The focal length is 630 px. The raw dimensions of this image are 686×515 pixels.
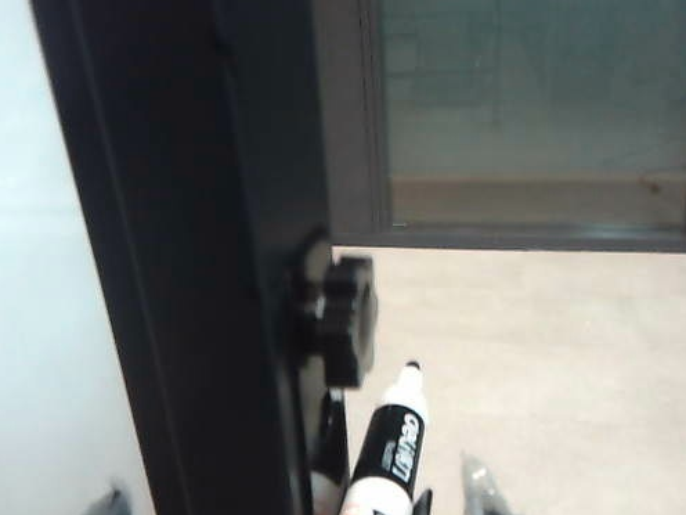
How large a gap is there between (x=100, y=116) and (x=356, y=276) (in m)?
0.048

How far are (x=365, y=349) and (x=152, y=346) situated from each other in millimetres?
37

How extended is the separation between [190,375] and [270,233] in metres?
0.028

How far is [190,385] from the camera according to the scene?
4.13 inches

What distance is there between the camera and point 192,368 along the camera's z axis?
103 millimetres

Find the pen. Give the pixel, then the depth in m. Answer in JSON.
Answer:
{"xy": [383, 490], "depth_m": 0.139}

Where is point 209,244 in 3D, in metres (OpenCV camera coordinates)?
(-0.019, -0.002, 0.092)

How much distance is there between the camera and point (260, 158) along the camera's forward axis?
3.58 inches

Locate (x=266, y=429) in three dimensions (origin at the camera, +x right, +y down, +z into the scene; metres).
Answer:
(-0.013, 0.029, 0.106)

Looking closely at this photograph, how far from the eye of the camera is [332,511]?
0.137 meters

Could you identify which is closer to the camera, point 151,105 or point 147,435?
point 151,105

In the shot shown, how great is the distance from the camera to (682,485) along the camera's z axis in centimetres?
128.2

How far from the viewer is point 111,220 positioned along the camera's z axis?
0.321 feet

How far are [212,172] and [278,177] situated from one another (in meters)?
0.013

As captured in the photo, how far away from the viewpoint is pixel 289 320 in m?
0.104

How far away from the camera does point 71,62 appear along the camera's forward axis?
8.9 cm
